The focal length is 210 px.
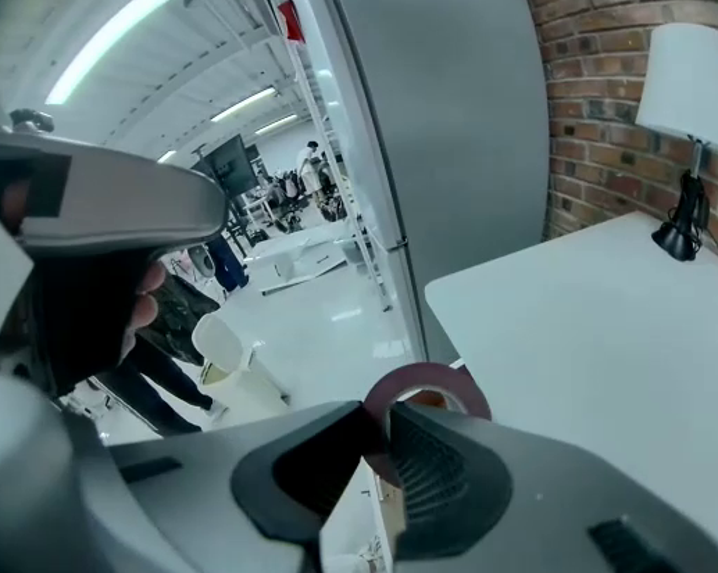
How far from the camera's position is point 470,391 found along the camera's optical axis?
10.1 centimetres

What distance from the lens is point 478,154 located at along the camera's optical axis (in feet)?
1.34

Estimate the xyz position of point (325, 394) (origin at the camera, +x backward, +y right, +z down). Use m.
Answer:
(-1.022, -0.181, 0.562)

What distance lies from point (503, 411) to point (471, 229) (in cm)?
49.9

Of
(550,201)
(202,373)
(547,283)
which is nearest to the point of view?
(547,283)

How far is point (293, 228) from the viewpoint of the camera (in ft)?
11.83

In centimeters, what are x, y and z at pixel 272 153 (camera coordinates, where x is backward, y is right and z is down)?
(-411.3, -189.2, -289.7)

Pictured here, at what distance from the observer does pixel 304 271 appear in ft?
6.67

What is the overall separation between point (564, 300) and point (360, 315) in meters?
1.26

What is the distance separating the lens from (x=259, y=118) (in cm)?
364.5

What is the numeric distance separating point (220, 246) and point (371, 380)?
2.39 m

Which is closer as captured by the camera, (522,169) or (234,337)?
(522,169)

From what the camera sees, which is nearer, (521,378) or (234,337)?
(521,378)

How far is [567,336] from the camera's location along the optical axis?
5.72 inches

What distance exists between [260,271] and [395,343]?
4.994 feet

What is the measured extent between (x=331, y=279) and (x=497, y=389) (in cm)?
180.0

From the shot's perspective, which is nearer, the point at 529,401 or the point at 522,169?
the point at 529,401

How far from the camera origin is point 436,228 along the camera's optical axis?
502 mm

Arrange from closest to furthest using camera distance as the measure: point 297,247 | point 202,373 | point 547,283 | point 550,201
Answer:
point 547,283, point 550,201, point 202,373, point 297,247

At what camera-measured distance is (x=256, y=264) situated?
1.95m

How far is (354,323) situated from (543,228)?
44.12 inches

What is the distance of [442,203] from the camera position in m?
0.47

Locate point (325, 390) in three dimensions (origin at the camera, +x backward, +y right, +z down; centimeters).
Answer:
(-104.1, -18.3, 54.7)
